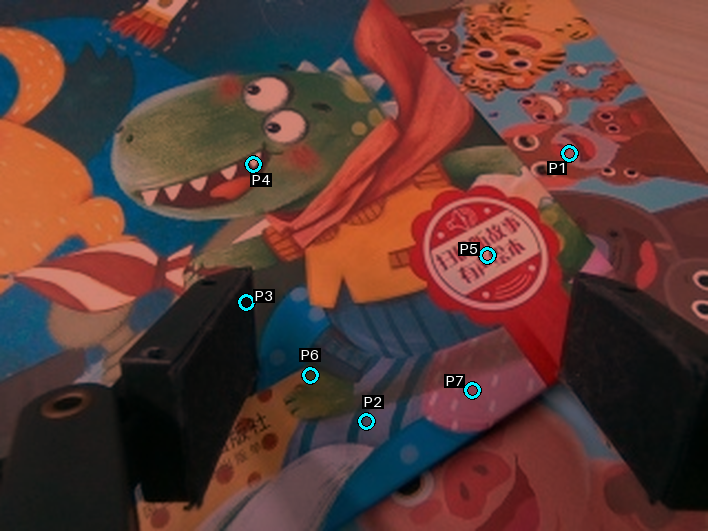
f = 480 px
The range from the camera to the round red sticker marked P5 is 10.3 cm.
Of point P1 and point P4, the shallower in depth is point P4.
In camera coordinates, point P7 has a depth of 9.1 cm.
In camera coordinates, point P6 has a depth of 9.3 cm.
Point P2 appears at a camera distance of 8.9 cm.
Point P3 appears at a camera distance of 8.5 cm.
